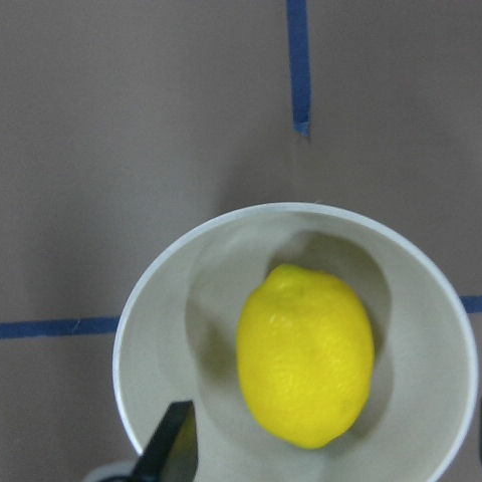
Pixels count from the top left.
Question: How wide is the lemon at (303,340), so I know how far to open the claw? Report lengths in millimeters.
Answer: It's about 64 millimeters across.

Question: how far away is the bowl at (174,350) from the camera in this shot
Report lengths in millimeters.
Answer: Looks like 230 millimeters.

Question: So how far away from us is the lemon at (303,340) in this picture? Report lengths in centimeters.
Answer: Around 20.7 centimeters.

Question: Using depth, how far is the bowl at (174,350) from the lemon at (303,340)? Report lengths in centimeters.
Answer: Close to 6.9 centimeters.

